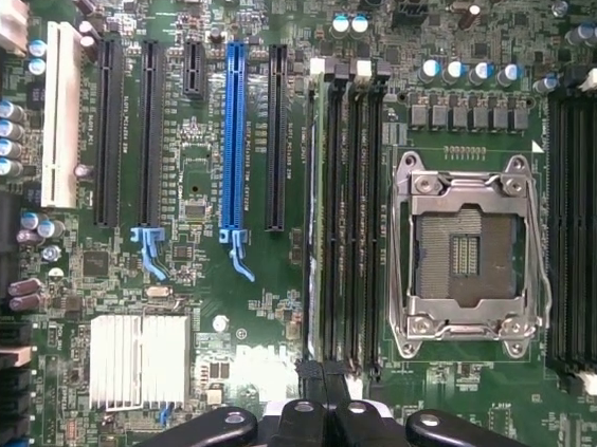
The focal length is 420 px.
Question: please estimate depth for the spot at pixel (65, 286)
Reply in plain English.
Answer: I'd say 203 millimetres.

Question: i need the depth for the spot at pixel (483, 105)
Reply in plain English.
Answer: 212 millimetres or so.

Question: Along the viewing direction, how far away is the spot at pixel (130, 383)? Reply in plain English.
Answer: 195 millimetres.

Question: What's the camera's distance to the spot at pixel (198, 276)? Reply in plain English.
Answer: I'd say 206 millimetres.

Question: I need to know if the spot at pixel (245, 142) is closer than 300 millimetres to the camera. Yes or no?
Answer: Yes

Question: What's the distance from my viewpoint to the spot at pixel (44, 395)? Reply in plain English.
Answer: I'd estimate 202 millimetres.

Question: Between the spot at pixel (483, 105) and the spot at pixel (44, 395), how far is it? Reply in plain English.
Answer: About 262 millimetres, straight-line.

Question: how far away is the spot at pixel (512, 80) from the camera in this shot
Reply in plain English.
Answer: Its depth is about 205 millimetres.

